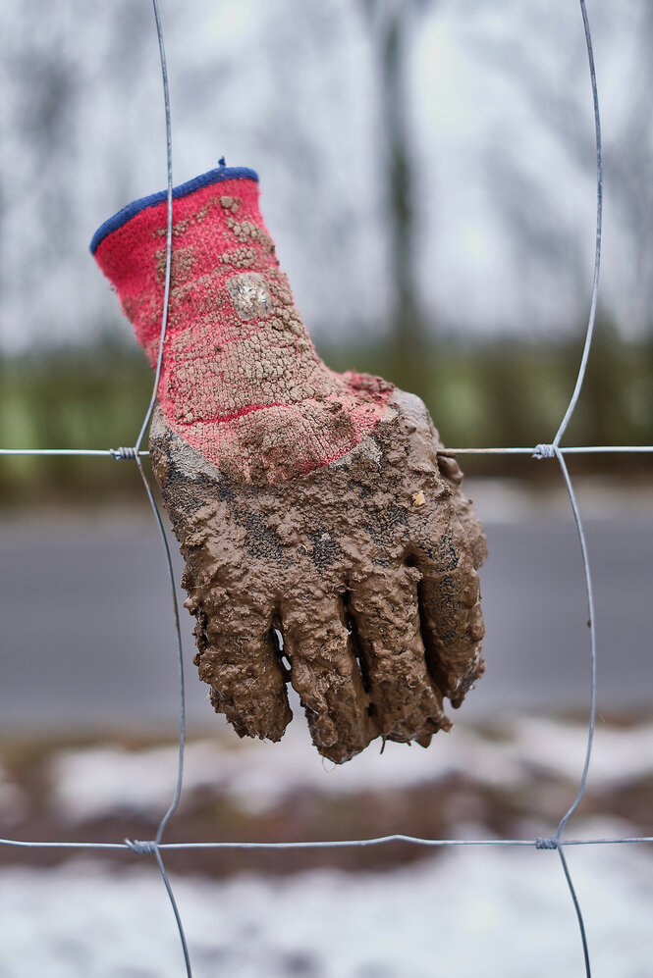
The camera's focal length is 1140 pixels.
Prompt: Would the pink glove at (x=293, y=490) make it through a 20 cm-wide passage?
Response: Yes.

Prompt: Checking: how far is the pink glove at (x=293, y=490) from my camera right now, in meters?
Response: About 0.427 m.

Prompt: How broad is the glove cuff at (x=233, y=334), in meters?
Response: About 0.061 m.

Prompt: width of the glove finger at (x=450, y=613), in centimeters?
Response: About 2.2 cm.

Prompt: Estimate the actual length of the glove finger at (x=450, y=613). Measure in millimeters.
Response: About 70 mm.

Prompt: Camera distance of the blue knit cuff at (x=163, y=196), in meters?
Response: About 0.445 m.

